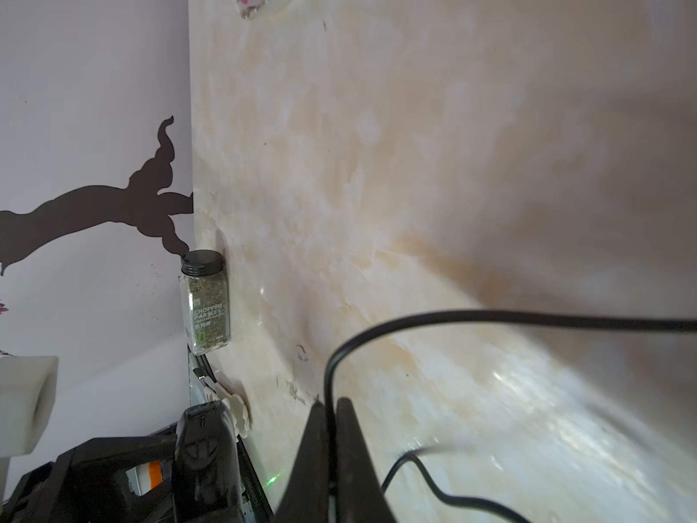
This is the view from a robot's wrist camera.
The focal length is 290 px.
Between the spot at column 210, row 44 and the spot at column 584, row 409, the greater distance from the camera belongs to the spot at column 210, row 44.
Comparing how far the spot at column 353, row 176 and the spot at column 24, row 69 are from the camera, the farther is the spot at column 24, row 69.
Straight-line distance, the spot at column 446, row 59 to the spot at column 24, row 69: 0.444 metres.
